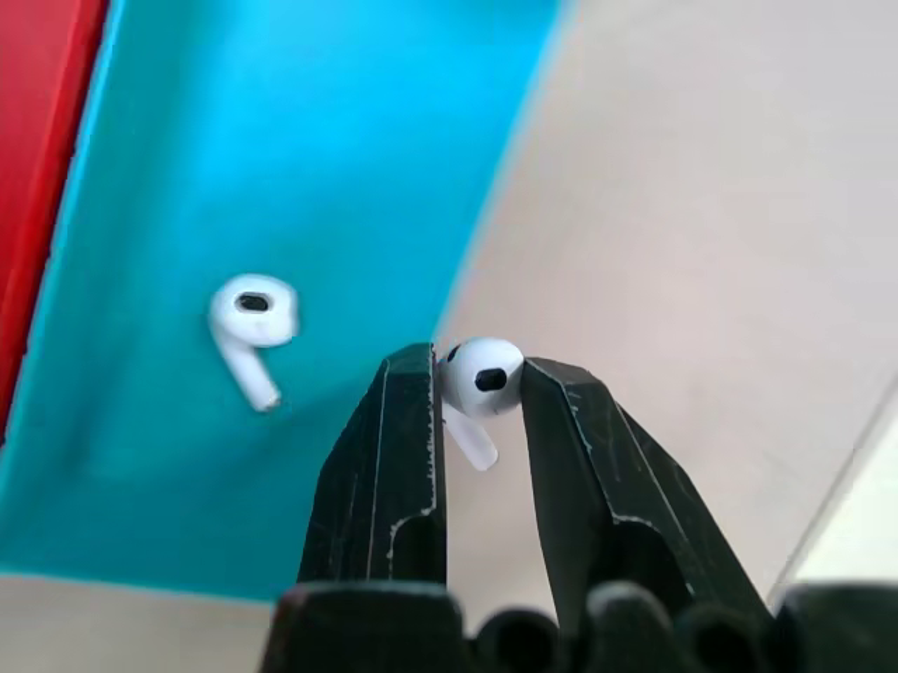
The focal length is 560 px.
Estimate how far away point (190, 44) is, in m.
0.102
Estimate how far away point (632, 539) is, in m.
0.062
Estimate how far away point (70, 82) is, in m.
0.089
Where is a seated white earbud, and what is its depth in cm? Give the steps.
Pixel: (254, 309)
Opposite edges: (237, 383), (265, 276)
Size in pixels = √((265 - 237)² + (383 - 276)²) = 111 px
True size ≈ 2.4 cm
Depth = focal length · true size / size in pixels = 560 · 2.4 / 111 = 12.1 cm
